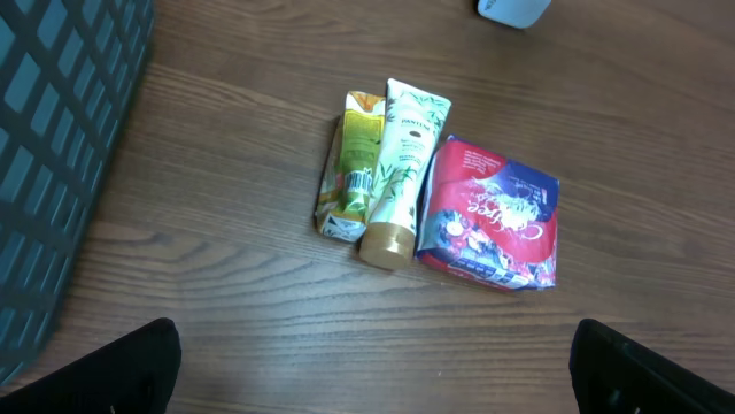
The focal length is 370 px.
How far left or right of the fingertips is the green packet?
Left 1.9 cm
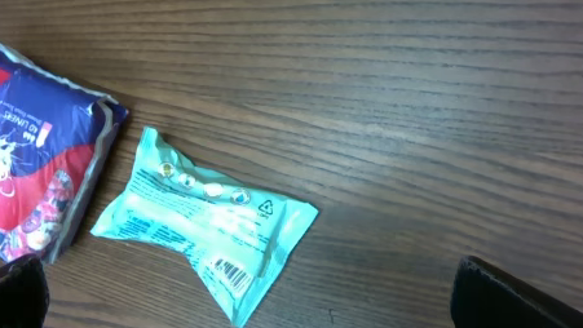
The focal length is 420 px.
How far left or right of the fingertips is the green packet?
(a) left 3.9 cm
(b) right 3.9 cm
(a)
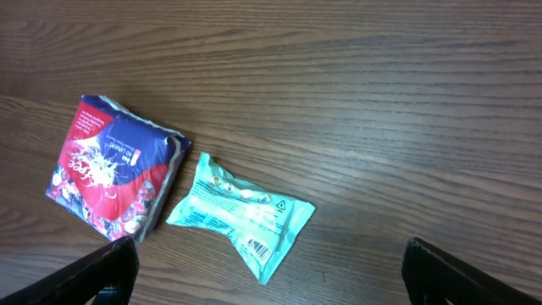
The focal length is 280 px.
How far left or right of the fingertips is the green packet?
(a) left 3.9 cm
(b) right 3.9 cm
(a)
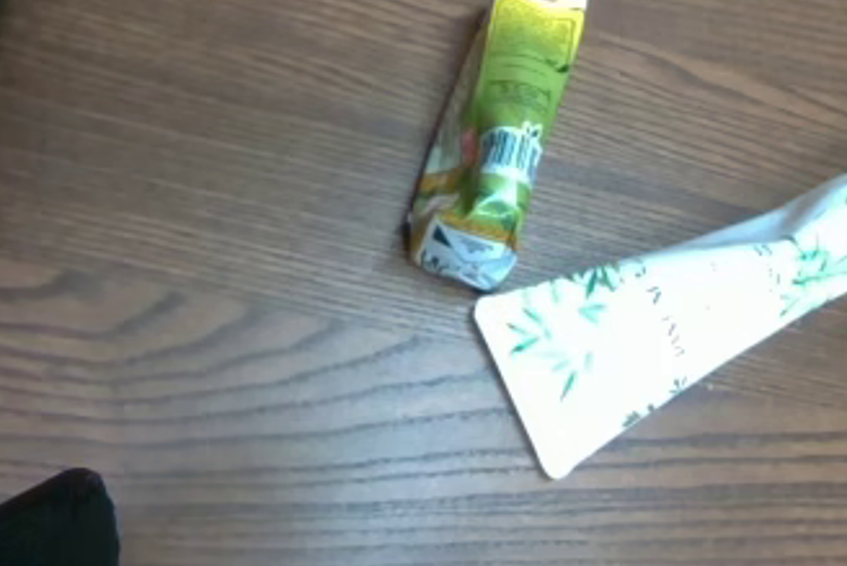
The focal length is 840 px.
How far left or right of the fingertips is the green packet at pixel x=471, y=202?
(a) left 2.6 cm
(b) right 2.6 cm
(a)
